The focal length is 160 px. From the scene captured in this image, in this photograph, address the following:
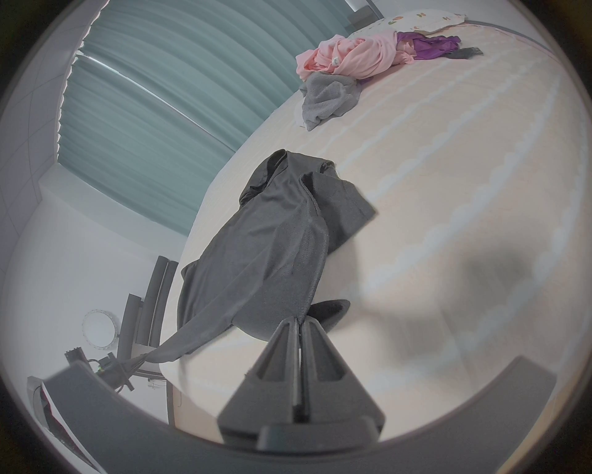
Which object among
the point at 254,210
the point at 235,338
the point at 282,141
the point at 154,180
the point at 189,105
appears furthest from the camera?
the point at 154,180

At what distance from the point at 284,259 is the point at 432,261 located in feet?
0.51

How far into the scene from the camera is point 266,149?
1.664ft

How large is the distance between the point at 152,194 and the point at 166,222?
0.53 metres

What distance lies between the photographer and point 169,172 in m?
1.44

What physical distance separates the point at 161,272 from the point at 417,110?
104.30 inches

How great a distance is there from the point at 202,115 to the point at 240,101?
0.37 m

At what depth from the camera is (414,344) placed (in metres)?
0.08

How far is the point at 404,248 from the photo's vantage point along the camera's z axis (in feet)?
0.38

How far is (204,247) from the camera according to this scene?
499mm

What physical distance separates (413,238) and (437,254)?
0.95 inches

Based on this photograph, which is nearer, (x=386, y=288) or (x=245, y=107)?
(x=386, y=288)

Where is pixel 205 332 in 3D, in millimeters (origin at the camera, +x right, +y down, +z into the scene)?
(-166, 174, 242)

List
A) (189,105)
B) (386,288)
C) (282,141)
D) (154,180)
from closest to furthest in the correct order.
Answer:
(386,288) → (282,141) → (189,105) → (154,180)

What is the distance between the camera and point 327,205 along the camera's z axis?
0.18 m

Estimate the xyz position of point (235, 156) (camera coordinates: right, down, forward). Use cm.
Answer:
(-41.8, -56.2, 100.4)

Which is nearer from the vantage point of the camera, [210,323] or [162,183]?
[210,323]

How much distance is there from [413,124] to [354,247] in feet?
0.60

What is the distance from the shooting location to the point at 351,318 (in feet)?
0.40

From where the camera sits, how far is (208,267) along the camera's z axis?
1.248 feet

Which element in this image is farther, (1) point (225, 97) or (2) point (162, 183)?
(2) point (162, 183)

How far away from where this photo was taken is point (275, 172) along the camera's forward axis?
33.1cm

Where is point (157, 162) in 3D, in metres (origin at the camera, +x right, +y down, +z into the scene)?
(-1.514, -0.822, 1.305)
